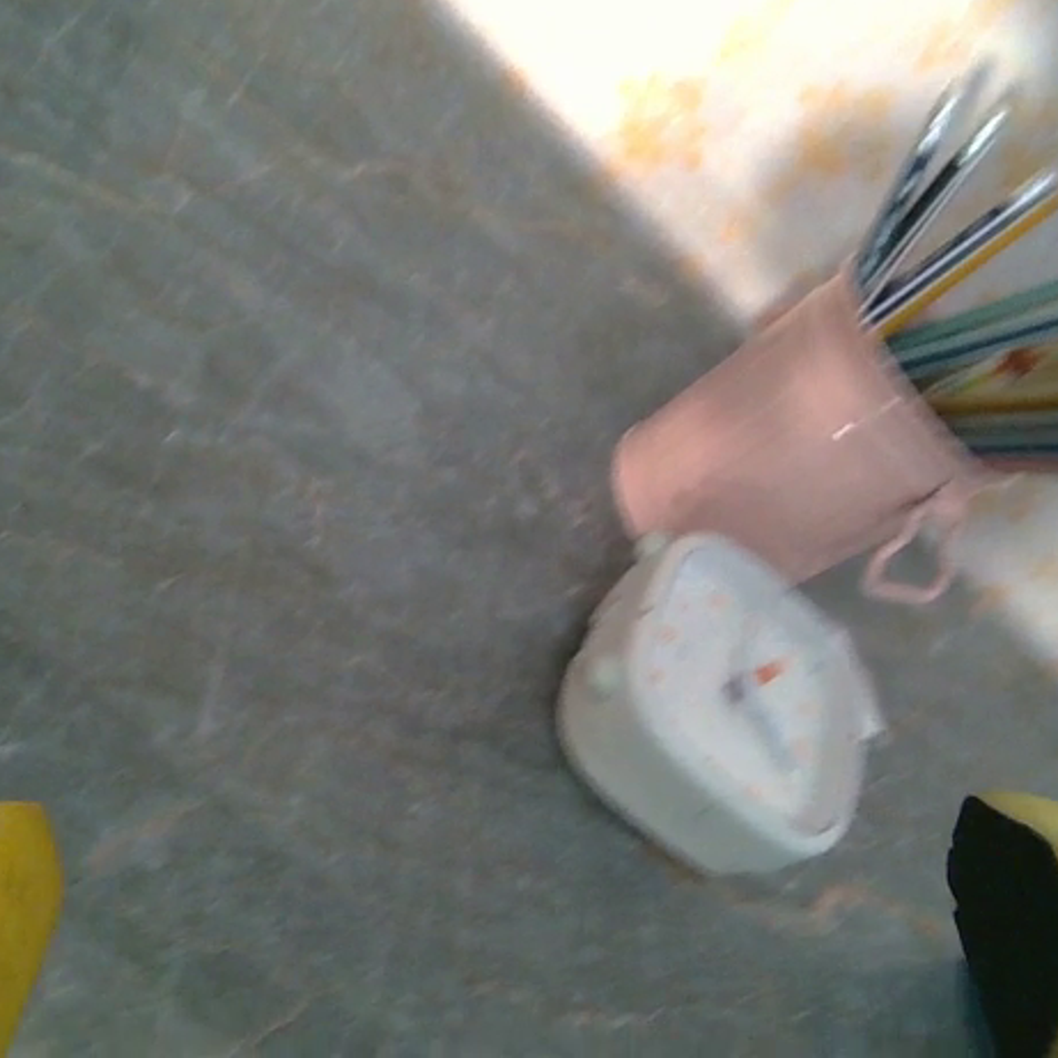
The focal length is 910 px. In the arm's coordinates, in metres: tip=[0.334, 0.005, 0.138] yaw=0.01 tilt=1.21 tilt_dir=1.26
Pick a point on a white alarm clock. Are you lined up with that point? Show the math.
White alarm clock: pixel (717, 712)
Where the gripper would land if it went straight down: (92, 999)
Offset right in the image ≈ 0.152 m
Offset up in the image ≈ 0.087 m
Image right, in the arm's axes = (cos(yaw), sin(yaw)) = (cos(0.01), sin(0.01)) = (1.000, 0.010)
Image up, in the arm's axes = (-sin(yaw), cos(yaw)) = (-0.010, 1.000)
Move = offset right · image right + offset up · image up = 0.152 · (1.000, 0.010) + 0.087 · (-0.010, 1.000) = (0.151, 0.089) m
Target = tip + move = (0.334, 0.005) + (0.151, 0.089) = (0.485, 0.094) m
Distance to move = √(0.151² + 0.089²) = 0.175 m
Lined up (within 0.02 m)? 0.175 ≥ 0.02, so no
